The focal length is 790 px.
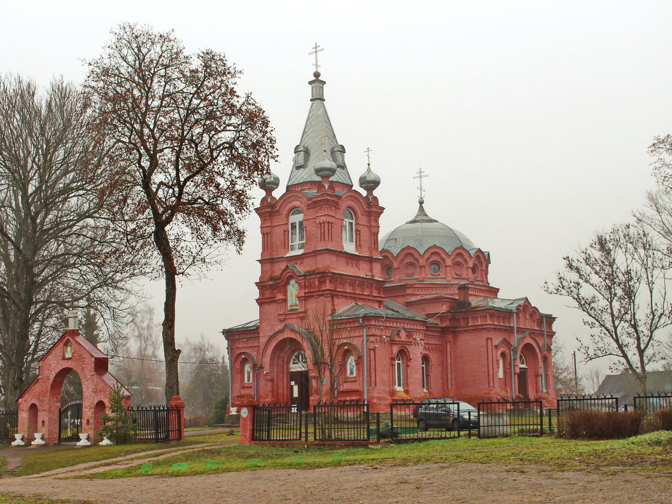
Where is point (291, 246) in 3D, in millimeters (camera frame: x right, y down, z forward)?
(-2278, -274, 40316)

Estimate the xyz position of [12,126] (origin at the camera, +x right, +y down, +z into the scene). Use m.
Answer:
(-12.27, -4.76, 30.11)

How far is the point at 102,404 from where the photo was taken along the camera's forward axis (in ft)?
82.3

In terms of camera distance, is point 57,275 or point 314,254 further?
point 314,254

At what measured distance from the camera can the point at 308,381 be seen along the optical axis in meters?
38.4

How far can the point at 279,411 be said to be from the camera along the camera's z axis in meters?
21.9

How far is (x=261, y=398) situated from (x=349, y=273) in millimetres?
7479

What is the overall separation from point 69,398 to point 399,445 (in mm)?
34348

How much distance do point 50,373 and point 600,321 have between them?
82.8 ft

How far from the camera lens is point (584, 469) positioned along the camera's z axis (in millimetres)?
12259

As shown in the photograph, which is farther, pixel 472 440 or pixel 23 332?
pixel 23 332

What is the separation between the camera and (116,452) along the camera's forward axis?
857 inches

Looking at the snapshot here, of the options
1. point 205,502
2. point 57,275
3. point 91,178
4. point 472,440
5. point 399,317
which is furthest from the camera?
point 399,317

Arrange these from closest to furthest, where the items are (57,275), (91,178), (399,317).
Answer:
(91,178), (57,275), (399,317)

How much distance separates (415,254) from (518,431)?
25499 mm

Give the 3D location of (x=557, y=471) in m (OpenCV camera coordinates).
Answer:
(3.44, 3.41, 12.33)

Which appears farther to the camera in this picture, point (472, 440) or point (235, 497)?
point (472, 440)

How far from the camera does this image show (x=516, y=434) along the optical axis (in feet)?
70.2

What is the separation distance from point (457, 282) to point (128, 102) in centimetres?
2655

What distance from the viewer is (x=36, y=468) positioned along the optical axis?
64.0 feet

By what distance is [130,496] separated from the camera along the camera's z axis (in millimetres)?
12380

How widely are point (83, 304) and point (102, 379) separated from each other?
7.89 meters

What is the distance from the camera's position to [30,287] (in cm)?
3036
